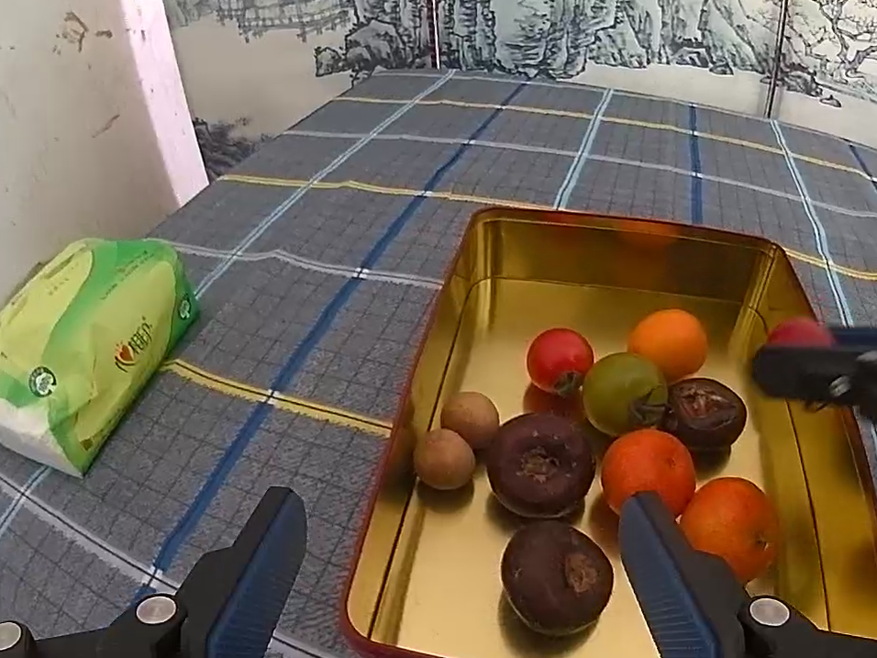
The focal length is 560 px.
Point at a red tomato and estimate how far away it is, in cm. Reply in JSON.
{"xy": [561, 358], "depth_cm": 25.0}
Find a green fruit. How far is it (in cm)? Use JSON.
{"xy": [623, 395], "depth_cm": 22.8}
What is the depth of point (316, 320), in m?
0.32
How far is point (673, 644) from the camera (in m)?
0.08
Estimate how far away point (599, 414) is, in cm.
23.3
